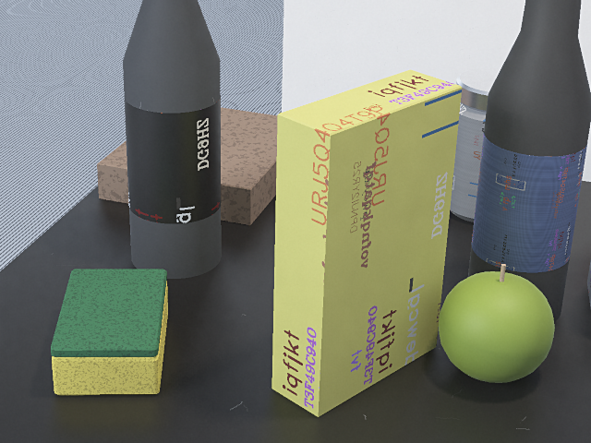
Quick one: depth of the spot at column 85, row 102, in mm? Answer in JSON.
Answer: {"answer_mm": 3275}
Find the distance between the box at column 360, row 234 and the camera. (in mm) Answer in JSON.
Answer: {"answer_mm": 571}
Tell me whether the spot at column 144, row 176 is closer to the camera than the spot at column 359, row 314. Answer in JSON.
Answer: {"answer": false}
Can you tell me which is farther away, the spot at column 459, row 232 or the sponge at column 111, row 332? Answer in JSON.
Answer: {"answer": "spot at column 459, row 232"}
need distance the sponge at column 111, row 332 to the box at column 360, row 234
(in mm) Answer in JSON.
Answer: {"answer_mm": 150}
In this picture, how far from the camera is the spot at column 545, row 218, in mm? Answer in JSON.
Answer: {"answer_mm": 651}
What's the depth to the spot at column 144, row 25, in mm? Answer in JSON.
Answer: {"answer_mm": 668}
